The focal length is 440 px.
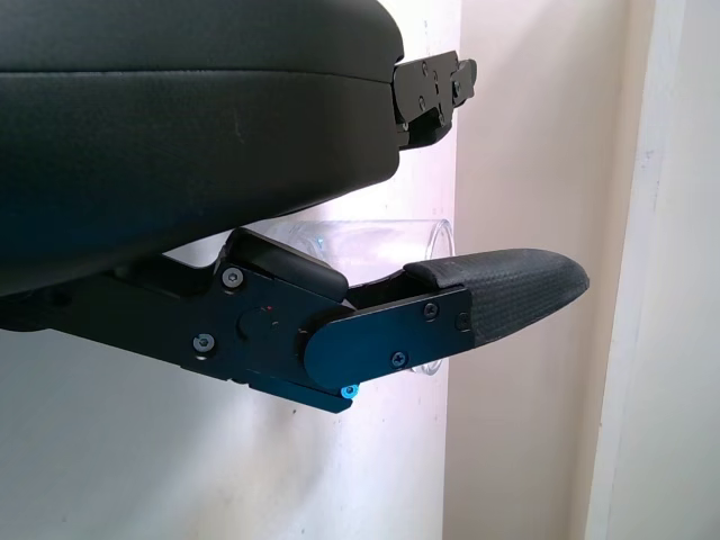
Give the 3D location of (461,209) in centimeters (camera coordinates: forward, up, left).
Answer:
(61.0, 8.0, -14.2)

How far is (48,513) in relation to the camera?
11.1cm

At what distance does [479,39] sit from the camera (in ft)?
1.77

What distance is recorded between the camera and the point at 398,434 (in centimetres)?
38.8

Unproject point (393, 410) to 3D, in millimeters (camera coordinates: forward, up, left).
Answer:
(369, -119, -29)

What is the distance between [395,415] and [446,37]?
0.39 m

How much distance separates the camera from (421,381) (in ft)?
1.47

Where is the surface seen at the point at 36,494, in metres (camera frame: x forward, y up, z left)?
(0.108, -0.056, 0.080)

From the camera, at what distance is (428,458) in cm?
50.9

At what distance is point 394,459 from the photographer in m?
0.38

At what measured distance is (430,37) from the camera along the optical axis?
413 mm

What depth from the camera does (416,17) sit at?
37.1cm

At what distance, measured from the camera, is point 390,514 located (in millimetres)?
386
